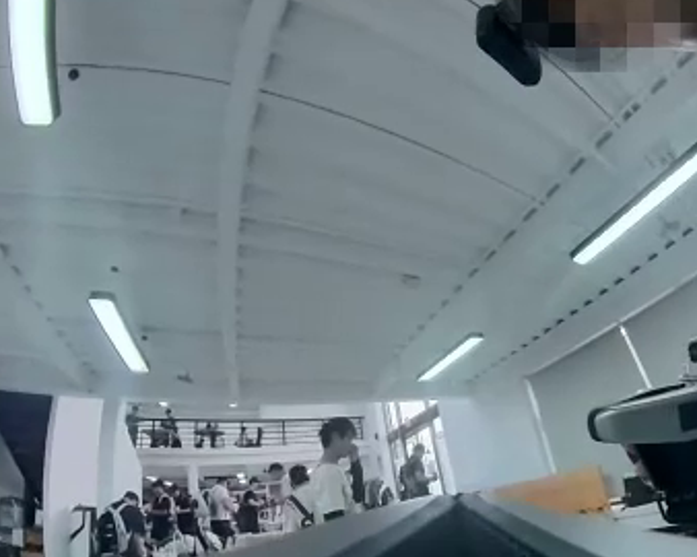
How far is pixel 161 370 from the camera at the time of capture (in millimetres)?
3534

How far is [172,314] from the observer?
2.701m

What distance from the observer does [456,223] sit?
2.058m

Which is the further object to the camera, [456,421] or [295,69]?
[456,421]

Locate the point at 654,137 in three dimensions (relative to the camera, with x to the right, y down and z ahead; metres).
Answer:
(1.688, -0.958, 1.235)

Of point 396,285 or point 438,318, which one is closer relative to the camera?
point 396,285

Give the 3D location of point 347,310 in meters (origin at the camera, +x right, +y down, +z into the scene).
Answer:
(-0.015, 0.285, 2.864)

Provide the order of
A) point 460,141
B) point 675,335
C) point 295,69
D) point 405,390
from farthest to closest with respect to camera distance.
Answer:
point 405,390 > point 675,335 > point 460,141 > point 295,69

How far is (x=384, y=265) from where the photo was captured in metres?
2.395

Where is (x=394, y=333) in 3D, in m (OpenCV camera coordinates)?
(0.478, 0.577, 3.278)

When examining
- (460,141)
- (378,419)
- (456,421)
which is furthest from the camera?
(378,419)

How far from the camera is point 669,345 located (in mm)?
2111

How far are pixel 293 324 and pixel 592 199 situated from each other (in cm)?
272.3

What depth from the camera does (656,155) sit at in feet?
4.681

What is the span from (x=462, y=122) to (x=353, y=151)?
57.8 cm

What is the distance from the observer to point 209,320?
283.6cm

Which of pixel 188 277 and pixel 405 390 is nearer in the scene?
pixel 188 277

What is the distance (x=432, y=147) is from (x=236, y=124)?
954 mm

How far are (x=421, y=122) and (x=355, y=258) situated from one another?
1.083 m

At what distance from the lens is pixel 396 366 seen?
395.3 centimetres

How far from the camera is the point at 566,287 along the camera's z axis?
8.898 ft

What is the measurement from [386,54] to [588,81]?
1.025 m

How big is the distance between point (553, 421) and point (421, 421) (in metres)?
2.714
